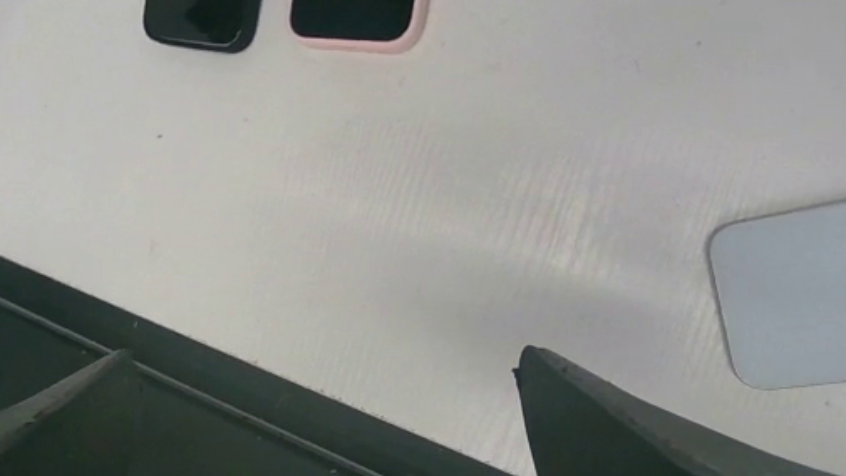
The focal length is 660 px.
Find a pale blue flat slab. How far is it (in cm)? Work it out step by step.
Location: (803, 317)
Edge pixels: (787, 214), (803, 385)
Size in the image = sqrt((803 - 787)^2 + (385 - 214)^2) = 172 px
Actual size ≈ 7.0 cm
Depth = focal length * actual size / size in the image = 660 * 7.0 / 172 = 26.9 cm
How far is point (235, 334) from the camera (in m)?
0.383
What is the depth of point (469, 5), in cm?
31.7
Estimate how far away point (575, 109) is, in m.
0.299
